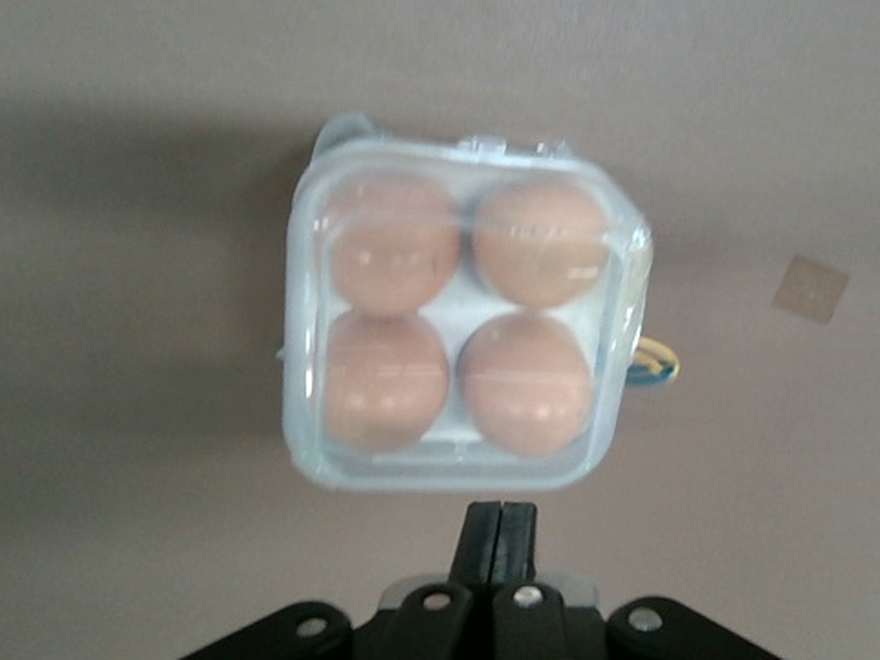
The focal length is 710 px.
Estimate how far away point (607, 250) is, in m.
0.206
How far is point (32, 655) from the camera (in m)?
0.262
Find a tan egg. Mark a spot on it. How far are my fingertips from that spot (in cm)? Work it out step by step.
Where the fingertips would meet: pixel (501, 544), depth ≈ 16.4 cm
Tan egg: pixel (523, 367), depth ≈ 21.7 cm
Forward = object depth − fingertip depth = 21.7 − 16.4 = 5.3 cm
Right of the fingertips ≈ 0.3 cm
Down from the fingertips ≈ -3.4 cm
Total distance = √(forward² + right² + down²) = √(5.3² + 0.3² + (-3.4)²) = 6.3 cm
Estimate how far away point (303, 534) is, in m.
0.273
